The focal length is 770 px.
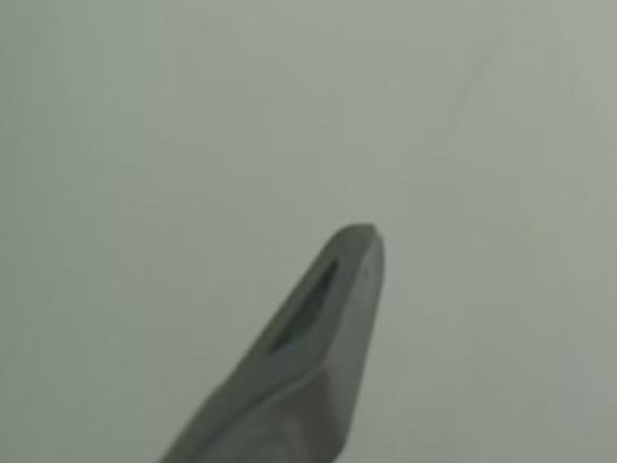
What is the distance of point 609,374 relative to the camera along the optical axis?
399 millimetres

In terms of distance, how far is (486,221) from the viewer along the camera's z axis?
38.6 centimetres

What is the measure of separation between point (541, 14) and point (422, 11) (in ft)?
0.184

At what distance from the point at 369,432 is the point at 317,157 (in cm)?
16.6

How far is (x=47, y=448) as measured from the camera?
51.8 centimetres

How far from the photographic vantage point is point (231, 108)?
0.403 metres

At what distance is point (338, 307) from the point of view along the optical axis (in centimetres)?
9.5

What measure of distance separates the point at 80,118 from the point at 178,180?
56mm

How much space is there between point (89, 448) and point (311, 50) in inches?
11.08

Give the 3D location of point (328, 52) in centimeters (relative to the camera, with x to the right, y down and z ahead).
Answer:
(0.8, -8.6, 37.7)

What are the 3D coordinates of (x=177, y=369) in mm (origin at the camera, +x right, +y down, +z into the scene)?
(-72, 78, 472)

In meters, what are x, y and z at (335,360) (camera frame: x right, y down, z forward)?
(0.003, 0.015, 0.091)

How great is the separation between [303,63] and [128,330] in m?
0.186

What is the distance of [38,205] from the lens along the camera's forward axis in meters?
0.454

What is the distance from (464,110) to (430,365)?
14.7cm

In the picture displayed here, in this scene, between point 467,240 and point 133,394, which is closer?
point 467,240

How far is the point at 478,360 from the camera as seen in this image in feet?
1.369

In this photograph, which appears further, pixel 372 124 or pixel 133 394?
pixel 133 394

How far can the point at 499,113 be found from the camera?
1.193ft

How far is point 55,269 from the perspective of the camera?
1.532 ft
